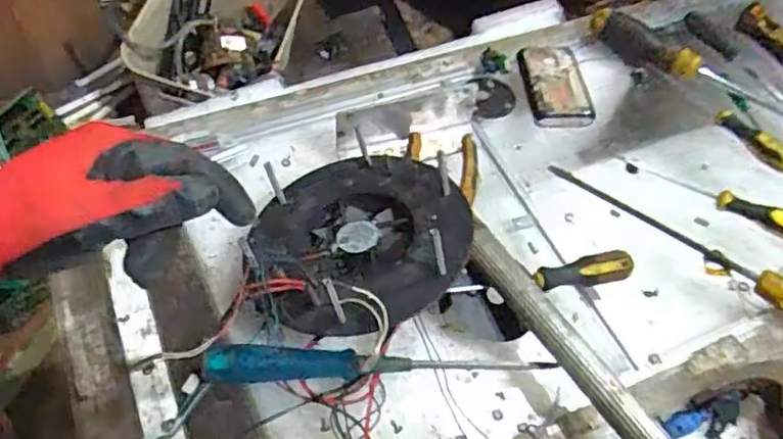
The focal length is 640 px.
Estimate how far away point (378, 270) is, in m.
0.453
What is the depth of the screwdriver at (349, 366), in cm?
45.0
